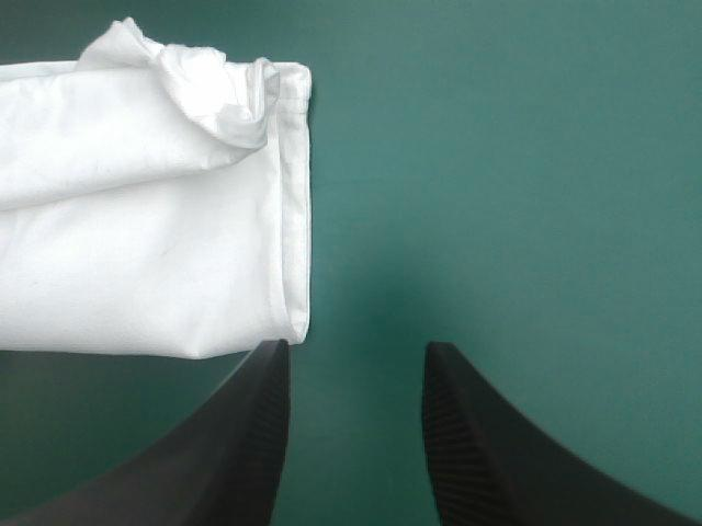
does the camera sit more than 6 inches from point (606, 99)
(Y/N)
Y
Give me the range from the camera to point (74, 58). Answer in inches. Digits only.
11.2
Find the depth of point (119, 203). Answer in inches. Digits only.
9.9
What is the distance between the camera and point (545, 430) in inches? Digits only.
9.8
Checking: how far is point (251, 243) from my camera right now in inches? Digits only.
10.5
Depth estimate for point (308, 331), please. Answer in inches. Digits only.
10.4
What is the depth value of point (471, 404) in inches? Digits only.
3.6
